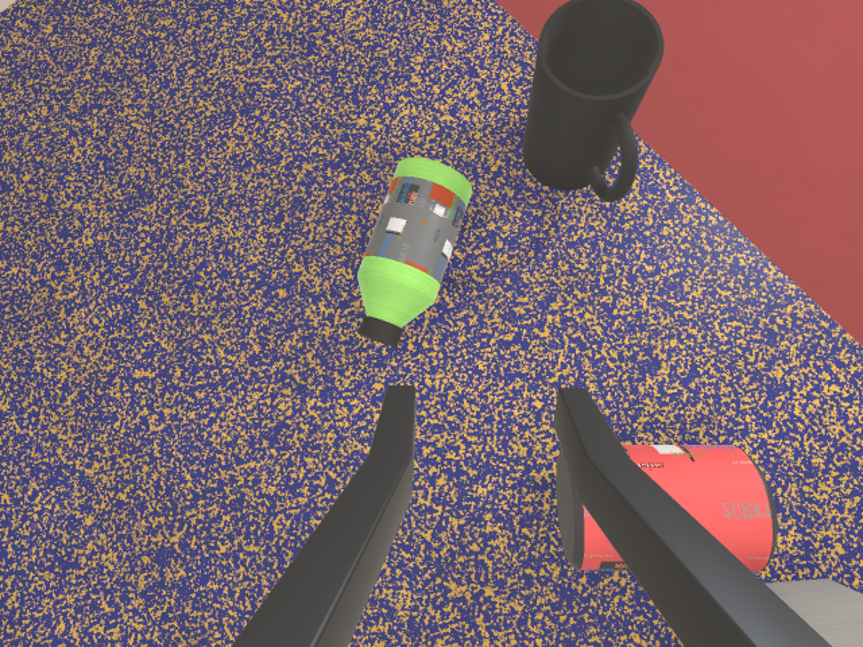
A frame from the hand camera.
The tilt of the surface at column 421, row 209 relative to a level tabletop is 10 degrees.
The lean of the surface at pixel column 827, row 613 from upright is 0 degrees.
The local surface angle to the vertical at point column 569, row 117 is 0 degrees.
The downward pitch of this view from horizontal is 78 degrees.
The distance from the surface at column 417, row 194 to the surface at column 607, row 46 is 15.9 cm.
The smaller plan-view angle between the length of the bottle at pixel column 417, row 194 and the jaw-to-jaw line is 72 degrees.
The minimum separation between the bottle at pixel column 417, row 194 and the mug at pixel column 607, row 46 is 5.3 cm.
